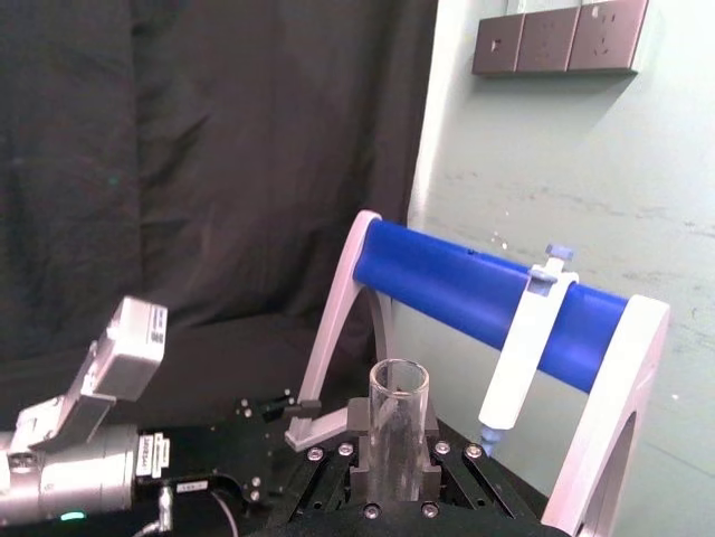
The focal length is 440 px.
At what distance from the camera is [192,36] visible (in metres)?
0.608

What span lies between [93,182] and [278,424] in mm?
419

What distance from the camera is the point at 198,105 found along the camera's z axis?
64.5cm

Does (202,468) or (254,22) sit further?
(254,22)

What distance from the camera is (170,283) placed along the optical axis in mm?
721

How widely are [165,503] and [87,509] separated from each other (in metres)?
0.048

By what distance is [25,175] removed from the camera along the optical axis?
56.5cm

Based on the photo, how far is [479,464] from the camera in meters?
0.132

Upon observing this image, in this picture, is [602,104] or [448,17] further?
[448,17]

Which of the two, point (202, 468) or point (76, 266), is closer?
point (202, 468)

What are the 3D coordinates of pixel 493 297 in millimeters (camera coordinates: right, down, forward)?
(111, 22, 358)

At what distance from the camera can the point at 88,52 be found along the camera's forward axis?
555 mm

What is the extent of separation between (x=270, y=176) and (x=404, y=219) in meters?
0.293

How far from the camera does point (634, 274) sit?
0.651 metres

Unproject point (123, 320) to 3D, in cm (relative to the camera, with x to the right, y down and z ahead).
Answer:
(-12.2, 2.7, 23.0)

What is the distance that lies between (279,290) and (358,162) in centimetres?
27.8

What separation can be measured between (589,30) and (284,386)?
2.198 feet

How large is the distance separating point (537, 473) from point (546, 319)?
670 mm

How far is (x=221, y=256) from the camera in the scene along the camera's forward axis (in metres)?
0.748

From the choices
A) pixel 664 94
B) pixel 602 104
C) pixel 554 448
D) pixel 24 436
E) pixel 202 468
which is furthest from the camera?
pixel 554 448

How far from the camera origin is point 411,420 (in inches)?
5.13

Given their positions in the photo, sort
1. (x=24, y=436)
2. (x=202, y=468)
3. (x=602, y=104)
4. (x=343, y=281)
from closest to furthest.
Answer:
(x=24, y=436) < (x=202, y=468) < (x=343, y=281) < (x=602, y=104)

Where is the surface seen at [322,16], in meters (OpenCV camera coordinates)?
(-0.054, -0.396, 0.684)
